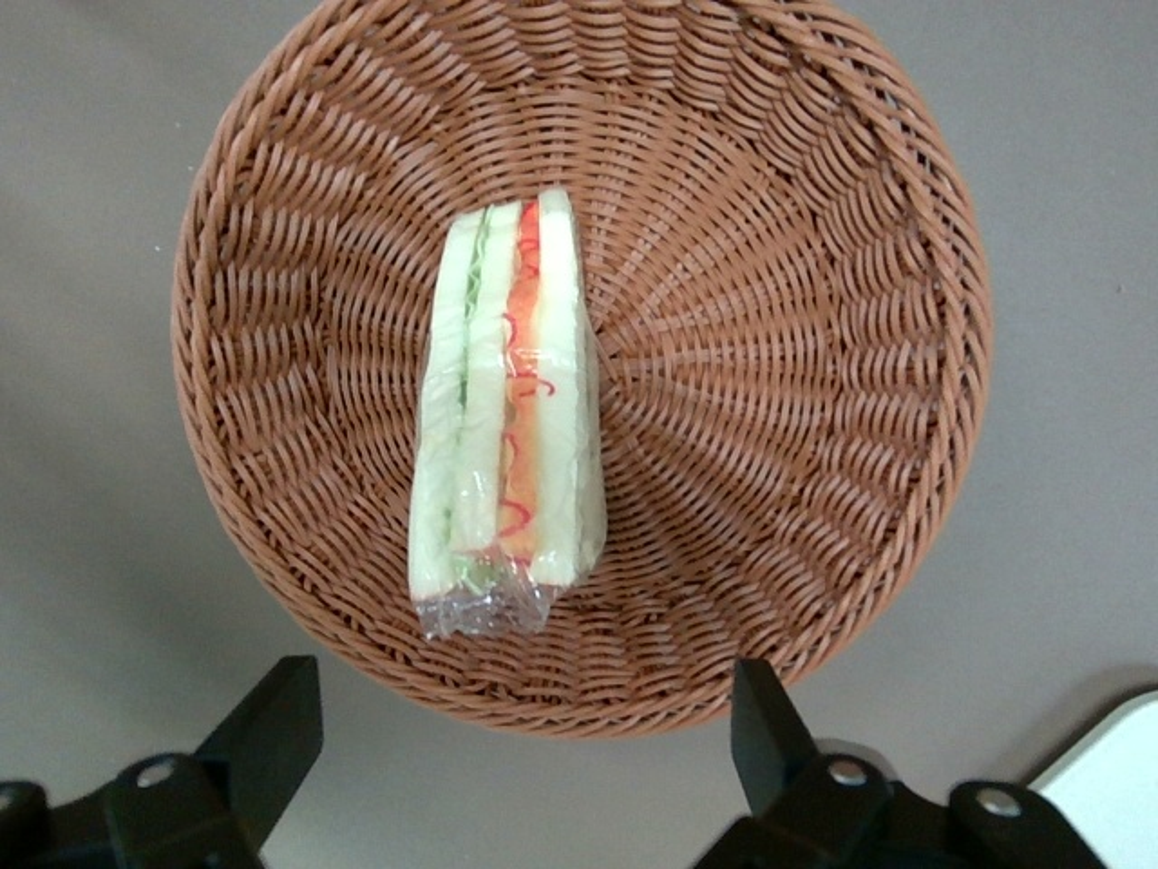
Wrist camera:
Can you tell whether the sandwich located at <505, 424> is broader than 130 millimeters?
=> no
Need depth of the basket located at <759, 270> from the camera. A rough figure will do.
=> 272 millimeters
How far is the sandwich located at <505, 424> from where the picture was taken? A rough figure will do.
=> 208 millimeters
How far do you reckon the basket located at <759, 270> is from the sandwich located at <505, 424>? A rough figure will do.
=> 127 millimeters
